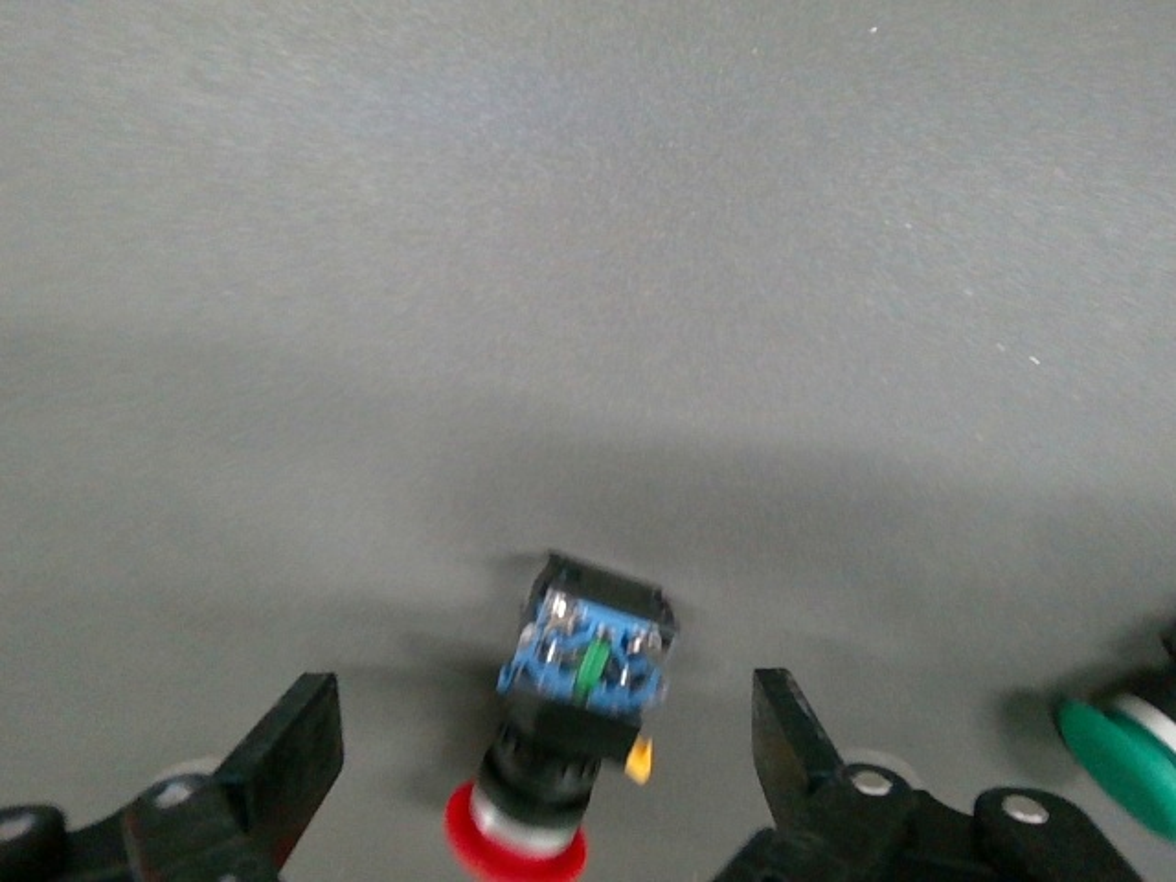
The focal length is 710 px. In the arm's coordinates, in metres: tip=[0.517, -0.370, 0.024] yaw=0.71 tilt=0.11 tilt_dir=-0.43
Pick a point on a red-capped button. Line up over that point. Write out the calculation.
Red-capped button: at (565, 710)
Going straight down, the gripper lands at: (549, 714)
Error right in the picture ~ 0.003 m
Error up in the picture ~ 0.001 m
Picture right, in the arm's axes = (cos(yaw), sin(yaw)) = (cos(0.71), sin(0.71)) = (0.758, 0.652)
Picture up, in the arm's axes = (-sin(yaw), cos(yaw)) = (-0.652, 0.758)
Move = error right * picture right + error up * picture up = 0.003 * (0.758, 0.652) + 0.001 * (-0.652, 0.758) = (0.002, 0.003) m
New position = tip + move = (0.517, -0.370) + (0.002, 0.003) = (0.519, -0.367) m
Distance to move = sqrt(0.002**2 + 0.003**2) = 0.004 m
Already lined up (within 0.02 m)? 0.004 < 0.02, so yes
